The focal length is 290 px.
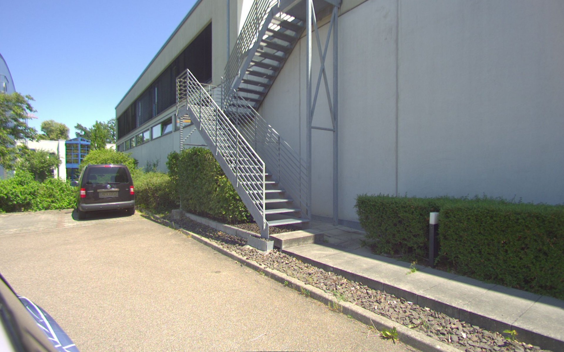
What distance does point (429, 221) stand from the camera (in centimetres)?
404

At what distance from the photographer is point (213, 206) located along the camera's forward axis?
22.7 feet

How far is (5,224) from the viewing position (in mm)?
9394

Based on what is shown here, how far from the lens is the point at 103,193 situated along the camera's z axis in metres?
9.84

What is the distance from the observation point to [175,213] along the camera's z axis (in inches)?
345

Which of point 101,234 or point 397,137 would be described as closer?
point 397,137

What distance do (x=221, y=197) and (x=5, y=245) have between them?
495cm

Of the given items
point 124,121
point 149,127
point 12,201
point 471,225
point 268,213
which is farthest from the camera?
point 124,121

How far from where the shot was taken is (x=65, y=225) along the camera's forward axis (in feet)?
30.0

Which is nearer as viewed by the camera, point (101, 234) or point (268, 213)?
point (268, 213)

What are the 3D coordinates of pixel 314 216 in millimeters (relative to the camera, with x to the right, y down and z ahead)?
(943, 1046, 7546)

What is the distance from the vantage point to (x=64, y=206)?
1264cm

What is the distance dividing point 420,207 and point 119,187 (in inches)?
378

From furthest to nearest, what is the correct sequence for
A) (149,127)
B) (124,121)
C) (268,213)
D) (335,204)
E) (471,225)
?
(124,121)
(149,127)
(335,204)
(268,213)
(471,225)

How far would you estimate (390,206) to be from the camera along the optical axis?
4.36 meters

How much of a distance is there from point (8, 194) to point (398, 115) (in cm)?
1422

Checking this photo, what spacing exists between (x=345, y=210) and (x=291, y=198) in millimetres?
1325

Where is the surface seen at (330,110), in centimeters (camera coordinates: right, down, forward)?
(118, -140, 655)

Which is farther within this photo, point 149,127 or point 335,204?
point 149,127

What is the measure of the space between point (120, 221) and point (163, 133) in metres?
11.0

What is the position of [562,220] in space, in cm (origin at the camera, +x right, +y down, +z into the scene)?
(280, 43, 288)

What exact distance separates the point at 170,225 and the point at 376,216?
19.9 feet

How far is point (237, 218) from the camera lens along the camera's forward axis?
22.3ft
